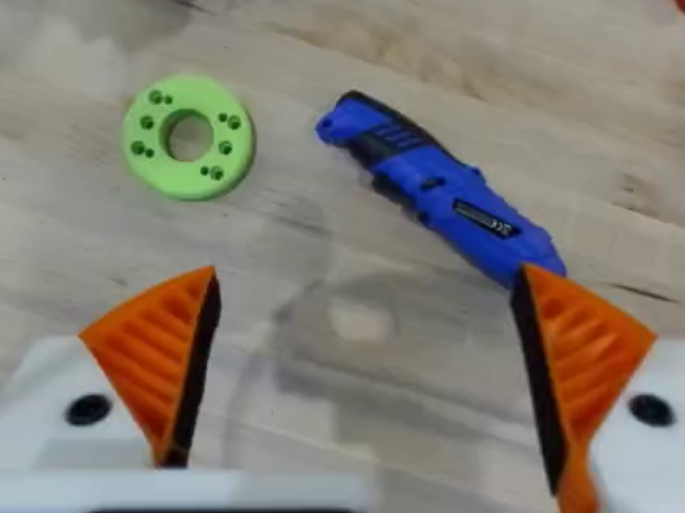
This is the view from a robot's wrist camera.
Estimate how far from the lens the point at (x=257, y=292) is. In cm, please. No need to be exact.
43 centimeters
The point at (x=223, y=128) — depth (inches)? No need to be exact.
16 inches
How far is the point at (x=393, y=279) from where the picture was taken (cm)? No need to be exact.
44 centimeters
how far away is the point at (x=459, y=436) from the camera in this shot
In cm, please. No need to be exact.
43 centimeters
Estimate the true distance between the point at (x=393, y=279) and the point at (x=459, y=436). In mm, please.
125 millimeters
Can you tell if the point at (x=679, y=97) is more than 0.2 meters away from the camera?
yes
